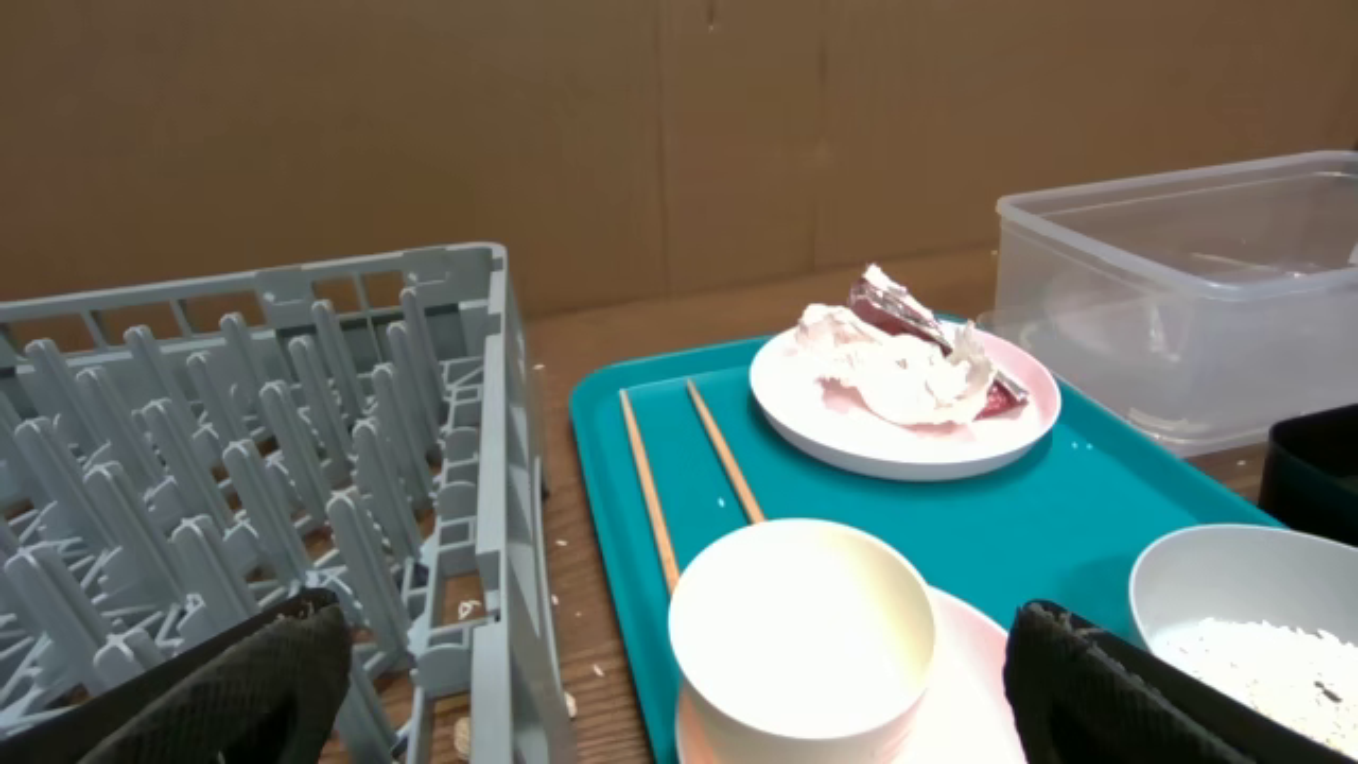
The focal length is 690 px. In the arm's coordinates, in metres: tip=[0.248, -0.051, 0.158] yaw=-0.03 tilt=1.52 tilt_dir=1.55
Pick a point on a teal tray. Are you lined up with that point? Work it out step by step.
Teal tray: pixel (1021, 533)
Going straight down, the gripper lands: below the image
Error right in the image ≈ 0.160 m
Error up in the image ≈ 0.194 m
Image right, in the arm's axes = (cos(yaw), sin(yaw)) = (cos(-0.03), sin(-0.03)) = (1.000, -0.030)
Image up, in the arm's axes = (-sin(yaw), cos(yaw)) = (0.030, 1.000)
Move = error right × image right + error up × image up = 0.160 × (1.000, -0.030) + 0.194 × (0.030, 1.000) = (0.166, 0.189) m
Goal = tip + move = (0.248, -0.051) + (0.166, 0.189) = (0.414, 0.138) m
Distance to move = √(0.166² + 0.189²) = 0.252 m
Lined up (within 0.02 m)? 0.252 ≥ 0.02, so no
